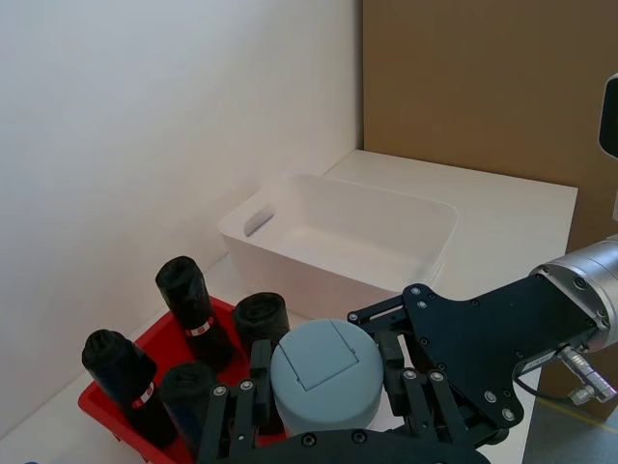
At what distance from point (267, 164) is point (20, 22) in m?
0.417

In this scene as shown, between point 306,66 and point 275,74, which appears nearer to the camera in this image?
point 275,74

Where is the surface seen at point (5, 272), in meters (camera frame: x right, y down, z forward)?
(-0.316, 0.046, 0.390)

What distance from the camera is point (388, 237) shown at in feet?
2.014

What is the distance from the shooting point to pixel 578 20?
0.642 metres

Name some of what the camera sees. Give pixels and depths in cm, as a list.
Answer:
- open-topped white box (320, 280): 46.0 cm

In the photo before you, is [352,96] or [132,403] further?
[352,96]

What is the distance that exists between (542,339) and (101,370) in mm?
325

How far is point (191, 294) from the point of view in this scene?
381 mm

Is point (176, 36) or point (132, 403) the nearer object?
point (132, 403)

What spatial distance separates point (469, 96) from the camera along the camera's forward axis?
78.9 cm

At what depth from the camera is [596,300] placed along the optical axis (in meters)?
0.208

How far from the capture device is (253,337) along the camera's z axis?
0.330 m

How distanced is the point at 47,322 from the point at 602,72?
925mm

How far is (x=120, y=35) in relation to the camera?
43.2 centimetres

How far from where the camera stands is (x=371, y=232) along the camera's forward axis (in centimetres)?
62.6

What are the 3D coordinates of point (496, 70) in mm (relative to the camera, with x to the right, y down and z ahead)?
(365, -308, 740)

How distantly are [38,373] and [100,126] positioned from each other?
0.299m
